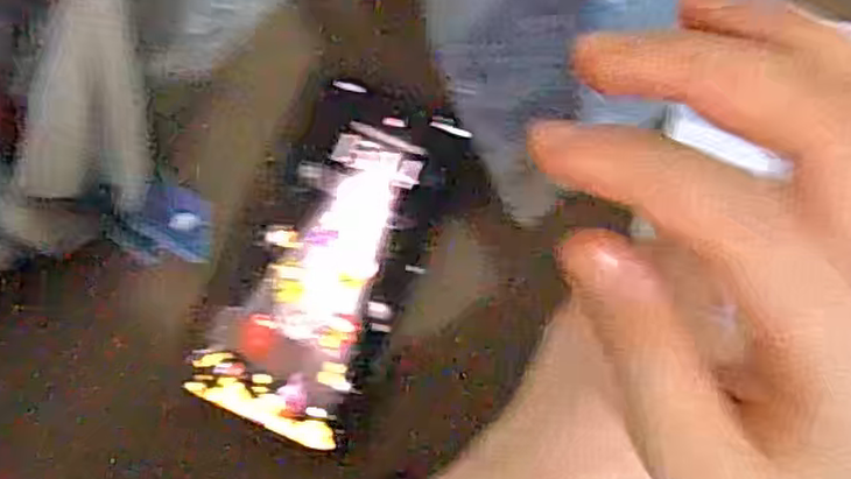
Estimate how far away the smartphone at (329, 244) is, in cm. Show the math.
Edges: (406, 93), (256, 427)
Actual size parallel to the image plane ≈ 15.9 cm
Size in the image = √((406 − 256)² + (427 − 93)²) = 366 px
Focal length ≈ 790 px
Depth = focal length × actual size ÷ size in the image = 790 × 15.9 ÷ 366 = 34.3 cm
